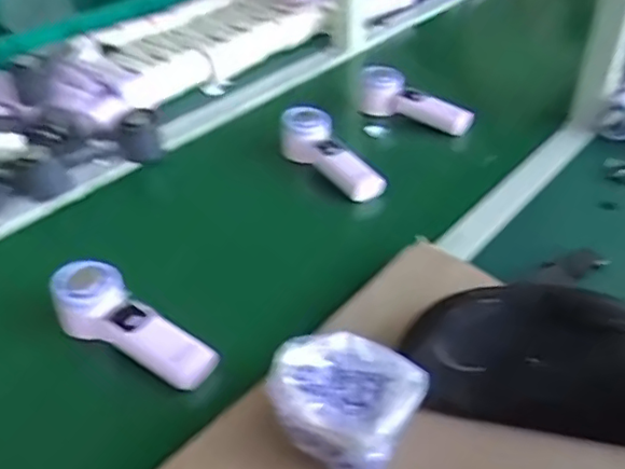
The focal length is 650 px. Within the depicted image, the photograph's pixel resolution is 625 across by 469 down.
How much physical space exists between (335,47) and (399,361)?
0.759 m

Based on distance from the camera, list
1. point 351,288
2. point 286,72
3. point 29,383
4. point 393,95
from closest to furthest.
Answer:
point 29,383
point 351,288
point 393,95
point 286,72

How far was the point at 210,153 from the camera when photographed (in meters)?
0.887

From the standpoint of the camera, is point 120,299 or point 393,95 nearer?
point 120,299

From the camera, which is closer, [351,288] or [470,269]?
[470,269]

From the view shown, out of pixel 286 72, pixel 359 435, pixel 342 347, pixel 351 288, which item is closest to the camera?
pixel 359 435

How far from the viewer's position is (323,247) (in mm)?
813

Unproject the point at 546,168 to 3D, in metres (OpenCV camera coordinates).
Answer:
(0.345, -0.097, 0.960)

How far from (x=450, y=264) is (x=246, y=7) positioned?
2.386ft

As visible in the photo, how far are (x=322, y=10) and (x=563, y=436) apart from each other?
889 mm

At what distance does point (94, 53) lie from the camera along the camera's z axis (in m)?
1.012

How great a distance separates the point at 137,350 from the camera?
0.583 meters

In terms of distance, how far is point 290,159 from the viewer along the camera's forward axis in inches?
33.99

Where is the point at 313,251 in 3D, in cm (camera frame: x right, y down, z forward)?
(0.1, 2.2, 81.8)

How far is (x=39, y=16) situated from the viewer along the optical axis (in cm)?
160.9

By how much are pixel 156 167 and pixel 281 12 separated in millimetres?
433

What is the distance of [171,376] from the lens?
1.884 feet

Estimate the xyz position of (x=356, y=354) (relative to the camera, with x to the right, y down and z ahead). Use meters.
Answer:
(0.035, 0.095, 0.517)

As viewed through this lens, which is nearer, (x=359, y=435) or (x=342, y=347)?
(x=359, y=435)

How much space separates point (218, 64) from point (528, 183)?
1.675 feet

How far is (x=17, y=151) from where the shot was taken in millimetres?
838

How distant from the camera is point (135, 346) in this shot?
1.912 feet
